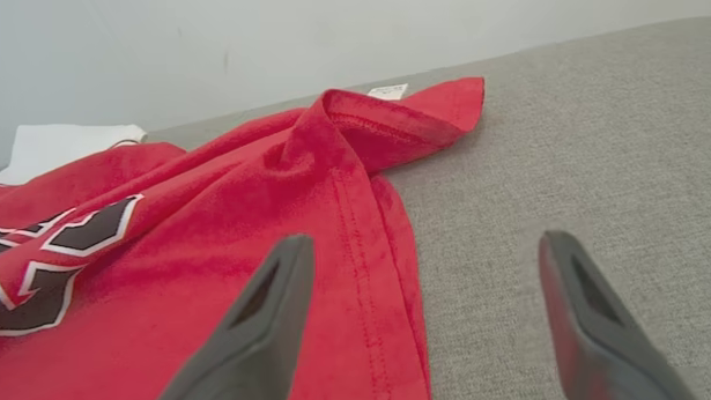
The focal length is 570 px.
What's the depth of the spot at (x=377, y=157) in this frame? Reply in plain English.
About 11.4 inches from the camera.
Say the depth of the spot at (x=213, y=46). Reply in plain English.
Around 24.5 inches.
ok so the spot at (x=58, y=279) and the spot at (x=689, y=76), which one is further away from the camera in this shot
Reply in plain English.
The spot at (x=689, y=76) is the farther one.
